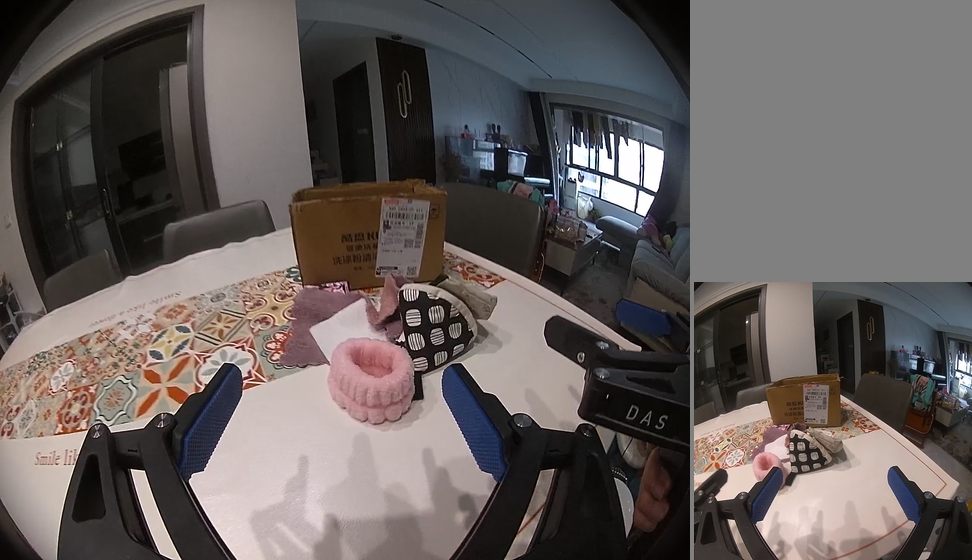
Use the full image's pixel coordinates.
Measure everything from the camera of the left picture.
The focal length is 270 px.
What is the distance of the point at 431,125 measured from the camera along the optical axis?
2.470 metres

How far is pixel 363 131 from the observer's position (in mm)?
2772

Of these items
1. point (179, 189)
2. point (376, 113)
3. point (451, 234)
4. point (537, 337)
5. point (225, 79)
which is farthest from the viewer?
point (376, 113)

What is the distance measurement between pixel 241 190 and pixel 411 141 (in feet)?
6.605

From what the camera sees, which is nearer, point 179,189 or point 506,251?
point 506,251

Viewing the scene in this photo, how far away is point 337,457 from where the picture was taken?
0.192 metres

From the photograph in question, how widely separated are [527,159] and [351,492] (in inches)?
189.32

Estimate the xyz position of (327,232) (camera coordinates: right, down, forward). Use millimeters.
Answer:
(-20, -87, 374)

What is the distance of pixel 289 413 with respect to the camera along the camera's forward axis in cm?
23.5

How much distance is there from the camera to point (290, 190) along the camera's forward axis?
1523 mm

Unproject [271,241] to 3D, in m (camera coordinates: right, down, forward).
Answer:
(-0.195, -0.144, 0.710)

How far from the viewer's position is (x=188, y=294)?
47.9cm

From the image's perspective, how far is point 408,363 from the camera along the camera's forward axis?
0.216 metres

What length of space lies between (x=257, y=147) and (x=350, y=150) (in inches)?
89.05

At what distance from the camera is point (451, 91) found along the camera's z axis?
2341mm

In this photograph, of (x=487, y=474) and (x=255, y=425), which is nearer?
(x=487, y=474)

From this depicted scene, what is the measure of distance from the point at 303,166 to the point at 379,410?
1.571m
